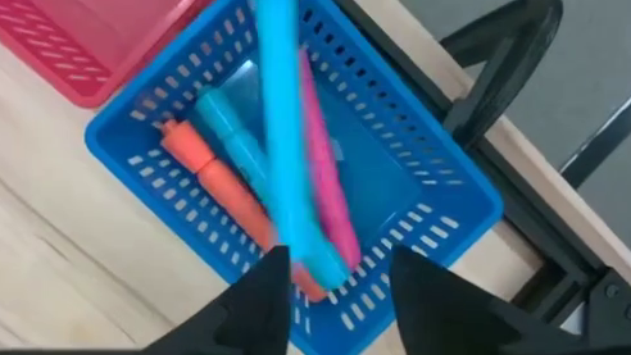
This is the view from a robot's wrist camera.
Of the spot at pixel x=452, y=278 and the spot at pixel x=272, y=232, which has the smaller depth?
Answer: the spot at pixel x=452, y=278
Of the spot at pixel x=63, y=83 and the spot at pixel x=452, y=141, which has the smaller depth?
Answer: the spot at pixel x=63, y=83
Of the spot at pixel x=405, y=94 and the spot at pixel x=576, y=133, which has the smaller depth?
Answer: the spot at pixel x=405, y=94
